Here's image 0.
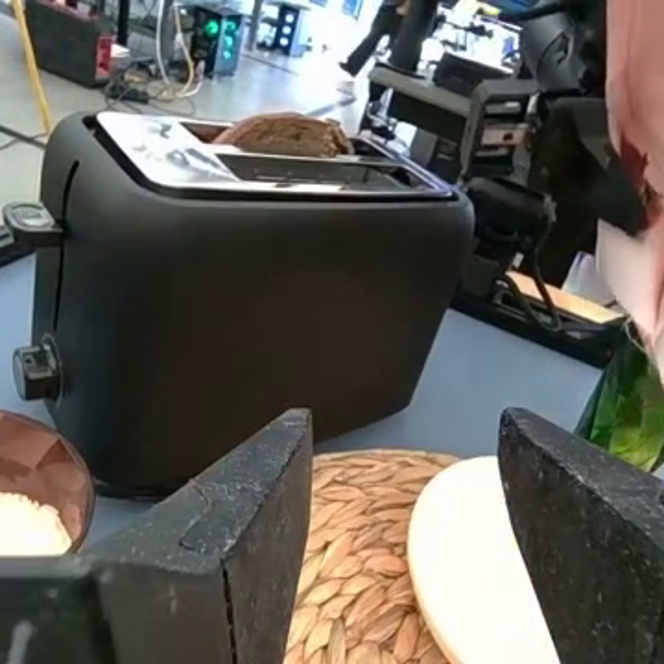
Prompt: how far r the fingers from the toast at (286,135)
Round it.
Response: 0.28m.

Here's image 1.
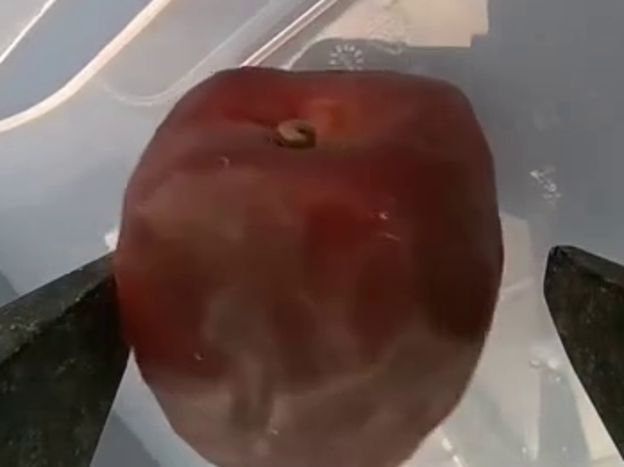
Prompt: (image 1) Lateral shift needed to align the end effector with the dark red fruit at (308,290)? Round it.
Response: 0.01m to the left.

